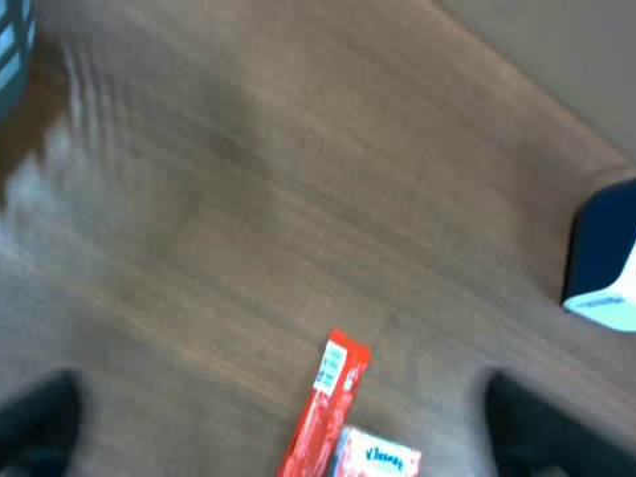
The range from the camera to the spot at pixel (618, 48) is 39 centimeters.
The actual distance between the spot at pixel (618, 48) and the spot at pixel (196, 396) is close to 44 centimeters.
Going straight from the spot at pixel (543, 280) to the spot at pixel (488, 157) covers 12 centimeters.
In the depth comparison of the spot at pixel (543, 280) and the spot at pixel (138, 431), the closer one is the spot at pixel (138, 431).
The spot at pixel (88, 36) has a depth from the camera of 28 centimeters.
